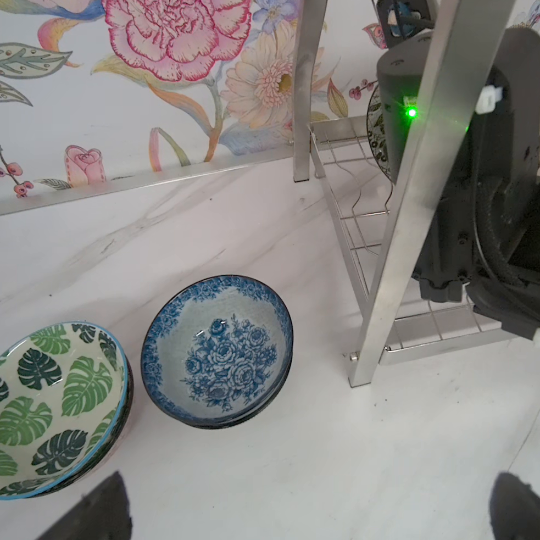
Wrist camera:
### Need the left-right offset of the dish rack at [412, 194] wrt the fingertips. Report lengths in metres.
Right by 0.043 metres.

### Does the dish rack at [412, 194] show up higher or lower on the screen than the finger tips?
Higher.

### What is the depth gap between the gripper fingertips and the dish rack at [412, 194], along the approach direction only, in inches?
3.8 inches.

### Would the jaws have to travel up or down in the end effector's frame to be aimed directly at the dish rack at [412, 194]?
Up.

